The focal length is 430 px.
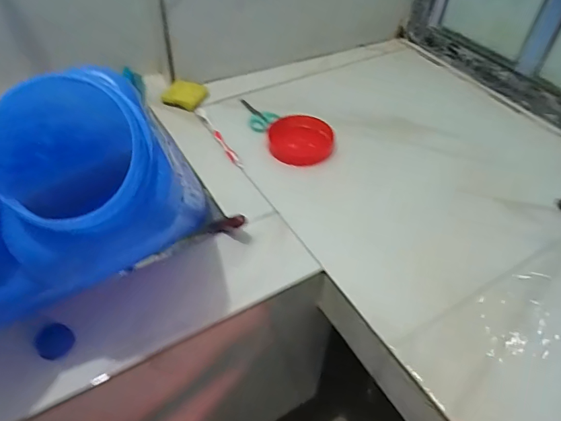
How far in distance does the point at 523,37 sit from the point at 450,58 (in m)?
0.179

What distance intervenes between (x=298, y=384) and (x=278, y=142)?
475 millimetres

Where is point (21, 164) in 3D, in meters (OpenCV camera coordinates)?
(-0.197, -0.035, 0.327)

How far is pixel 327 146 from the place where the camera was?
0.793m

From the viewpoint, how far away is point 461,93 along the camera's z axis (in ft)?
3.261

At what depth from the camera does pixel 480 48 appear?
0.968 meters

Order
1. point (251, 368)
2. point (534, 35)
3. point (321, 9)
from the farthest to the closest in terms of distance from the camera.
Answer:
1. point (321, 9)
2. point (534, 35)
3. point (251, 368)

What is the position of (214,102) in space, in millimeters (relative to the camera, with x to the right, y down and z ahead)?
(-137, -223, 889)

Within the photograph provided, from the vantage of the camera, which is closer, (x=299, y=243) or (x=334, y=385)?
(x=299, y=243)

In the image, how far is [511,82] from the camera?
92.8 cm

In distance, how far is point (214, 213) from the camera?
717 millimetres

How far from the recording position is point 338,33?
1.015 m

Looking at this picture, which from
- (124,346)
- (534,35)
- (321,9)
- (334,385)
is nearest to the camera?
(124,346)

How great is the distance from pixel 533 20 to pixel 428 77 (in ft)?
0.773

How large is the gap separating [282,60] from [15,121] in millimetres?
778

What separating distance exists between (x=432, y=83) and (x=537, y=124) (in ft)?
0.820

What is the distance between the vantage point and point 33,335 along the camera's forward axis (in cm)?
50.3

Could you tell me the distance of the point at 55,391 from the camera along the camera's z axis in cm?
47.9

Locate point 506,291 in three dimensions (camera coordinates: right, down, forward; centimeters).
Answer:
(30.5, 10.9, 58.1)

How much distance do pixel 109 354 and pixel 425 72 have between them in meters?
0.914

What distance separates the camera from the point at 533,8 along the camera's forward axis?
2.771ft

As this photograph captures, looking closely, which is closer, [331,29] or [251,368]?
[251,368]
